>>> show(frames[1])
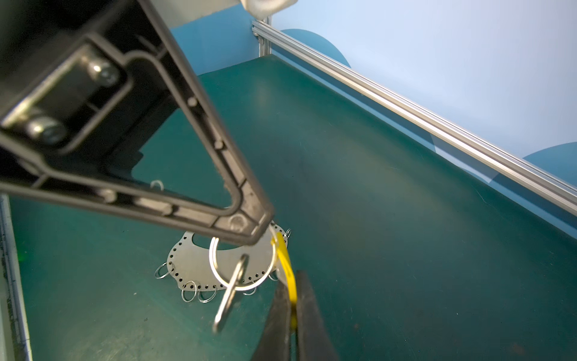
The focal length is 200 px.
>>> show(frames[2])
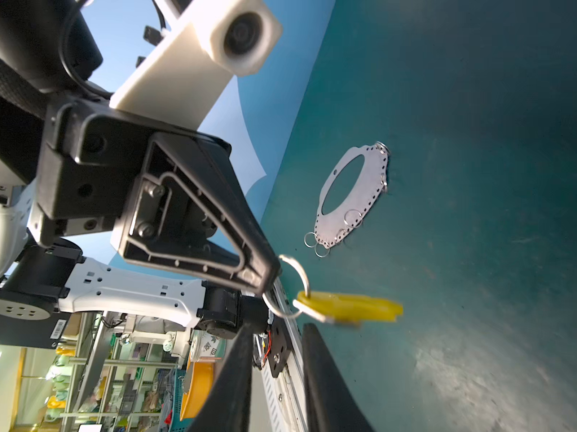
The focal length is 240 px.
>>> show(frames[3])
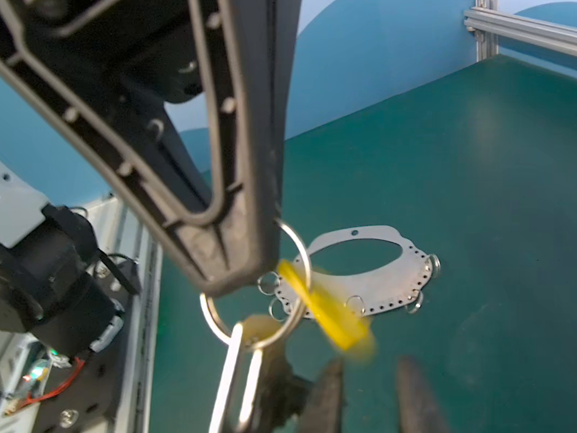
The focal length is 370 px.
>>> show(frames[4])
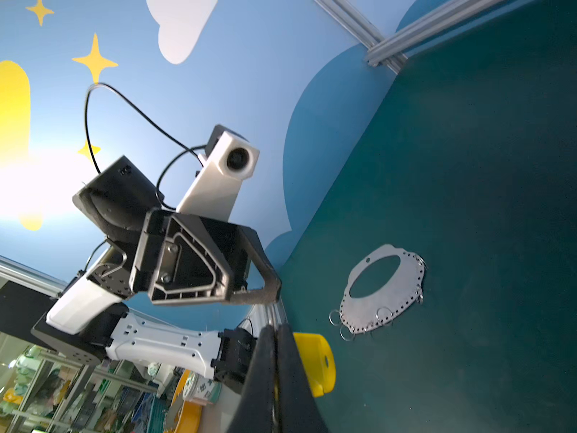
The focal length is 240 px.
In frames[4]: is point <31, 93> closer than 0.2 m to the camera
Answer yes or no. No
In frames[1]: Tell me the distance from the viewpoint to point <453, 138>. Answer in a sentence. Point <453, 138> sits about 0.44 m away.
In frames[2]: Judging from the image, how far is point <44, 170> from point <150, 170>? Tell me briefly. Estimated: 0.04 m.
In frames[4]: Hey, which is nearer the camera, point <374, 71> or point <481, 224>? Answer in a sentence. The nearer one is point <481, 224>.
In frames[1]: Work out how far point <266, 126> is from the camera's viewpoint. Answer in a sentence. I'd estimate 0.50 m.
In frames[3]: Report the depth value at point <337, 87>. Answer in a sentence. Point <337, 87> sits about 0.69 m away.
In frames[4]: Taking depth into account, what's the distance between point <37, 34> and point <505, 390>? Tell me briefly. Approximately 1.01 m.
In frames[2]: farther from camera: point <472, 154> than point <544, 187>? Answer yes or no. Yes
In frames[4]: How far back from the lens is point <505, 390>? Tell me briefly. 0.25 m from the camera.
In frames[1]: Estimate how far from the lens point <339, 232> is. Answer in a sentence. That's 0.34 m.
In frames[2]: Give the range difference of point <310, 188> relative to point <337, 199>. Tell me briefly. Around 0.09 m, I think.
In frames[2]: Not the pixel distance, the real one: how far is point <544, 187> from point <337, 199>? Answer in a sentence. My estimate is 0.24 m.
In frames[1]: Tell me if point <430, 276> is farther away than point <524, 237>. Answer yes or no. No
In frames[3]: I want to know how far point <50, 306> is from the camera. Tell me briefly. Close to 0.40 m.
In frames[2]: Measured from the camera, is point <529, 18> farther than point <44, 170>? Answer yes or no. Yes
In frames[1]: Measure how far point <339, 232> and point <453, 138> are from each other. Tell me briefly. ~0.32 m
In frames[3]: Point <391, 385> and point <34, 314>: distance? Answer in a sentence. The distance is about 0.32 m.
